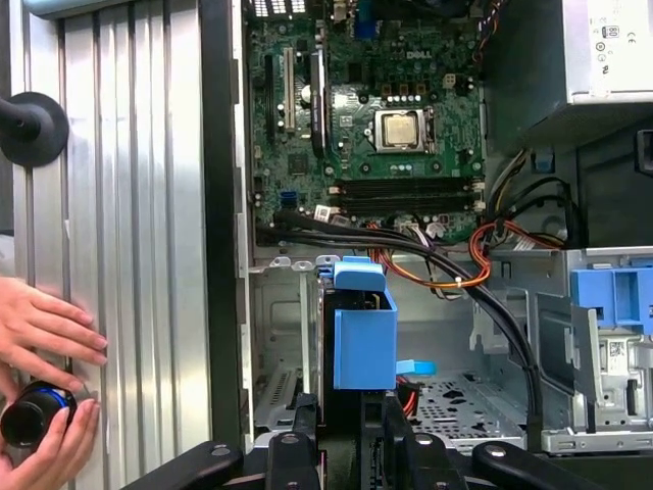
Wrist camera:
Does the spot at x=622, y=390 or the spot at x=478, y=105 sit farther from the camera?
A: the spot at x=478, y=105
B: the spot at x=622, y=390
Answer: A
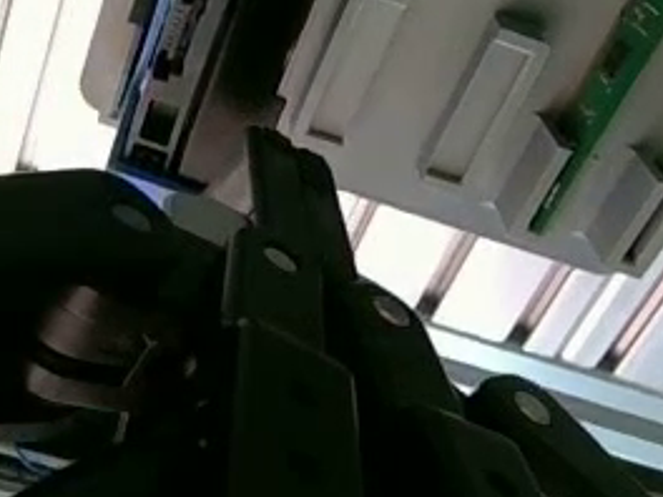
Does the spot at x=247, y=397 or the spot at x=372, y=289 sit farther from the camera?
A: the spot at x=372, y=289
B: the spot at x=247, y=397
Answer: A
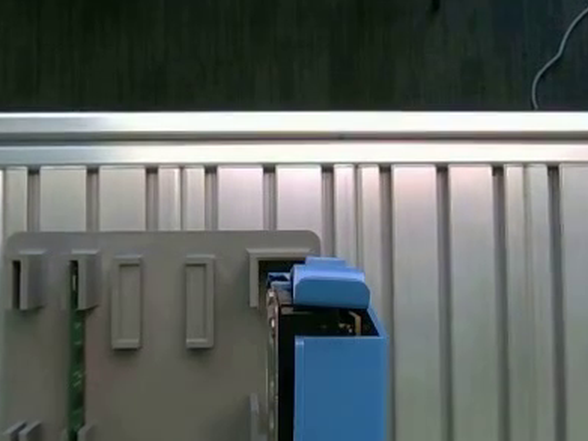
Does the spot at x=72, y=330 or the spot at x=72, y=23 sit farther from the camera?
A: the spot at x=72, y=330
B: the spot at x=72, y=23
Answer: B
